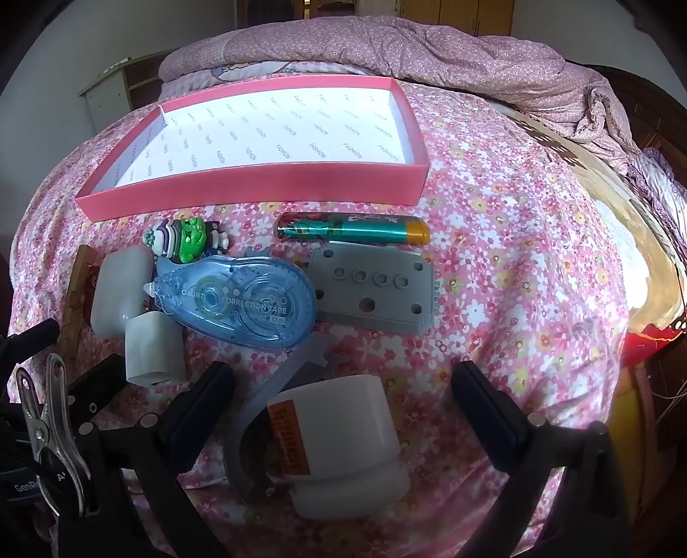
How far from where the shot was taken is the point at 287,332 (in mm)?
104

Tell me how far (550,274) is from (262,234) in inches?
6.72

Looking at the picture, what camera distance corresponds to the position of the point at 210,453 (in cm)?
8.8

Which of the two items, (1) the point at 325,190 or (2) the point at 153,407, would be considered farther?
(1) the point at 325,190

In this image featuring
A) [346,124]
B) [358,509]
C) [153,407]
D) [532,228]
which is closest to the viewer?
[358,509]

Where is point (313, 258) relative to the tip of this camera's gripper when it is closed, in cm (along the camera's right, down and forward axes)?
(-1.7, -5.2, 0.4)

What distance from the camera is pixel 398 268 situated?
0.421ft

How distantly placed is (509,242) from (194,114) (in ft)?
1.108

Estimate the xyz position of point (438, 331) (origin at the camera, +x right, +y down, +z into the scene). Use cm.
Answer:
(4.5, 2.0, 11.9)

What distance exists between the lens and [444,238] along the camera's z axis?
146mm

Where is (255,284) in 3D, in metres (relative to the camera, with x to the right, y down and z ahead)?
(-0.037, -0.002, 0.105)

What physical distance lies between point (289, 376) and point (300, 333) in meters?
0.019

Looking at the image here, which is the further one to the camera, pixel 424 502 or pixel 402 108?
pixel 402 108

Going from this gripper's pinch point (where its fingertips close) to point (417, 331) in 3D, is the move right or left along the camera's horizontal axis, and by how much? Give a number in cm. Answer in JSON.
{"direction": "right", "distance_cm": 3.3}

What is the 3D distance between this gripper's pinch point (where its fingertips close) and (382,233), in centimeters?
6.7

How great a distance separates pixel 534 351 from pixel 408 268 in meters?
0.078

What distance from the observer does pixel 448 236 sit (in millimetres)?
147

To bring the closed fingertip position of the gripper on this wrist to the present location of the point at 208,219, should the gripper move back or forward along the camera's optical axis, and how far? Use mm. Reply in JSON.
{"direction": "forward", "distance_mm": 23}

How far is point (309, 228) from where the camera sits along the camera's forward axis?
0.429 feet

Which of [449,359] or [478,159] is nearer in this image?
[449,359]

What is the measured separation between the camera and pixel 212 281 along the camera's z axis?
10.5 centimetres

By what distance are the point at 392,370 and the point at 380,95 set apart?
0.257 meters

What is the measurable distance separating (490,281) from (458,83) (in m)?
0.689

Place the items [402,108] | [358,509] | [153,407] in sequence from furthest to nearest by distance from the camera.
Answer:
[402,108], [153,407], [358,509]

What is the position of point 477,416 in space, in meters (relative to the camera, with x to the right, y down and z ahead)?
(0.048, 0.046, 0.079)

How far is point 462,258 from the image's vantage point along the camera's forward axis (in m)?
0.139

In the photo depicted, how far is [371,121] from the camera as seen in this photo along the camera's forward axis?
212mm
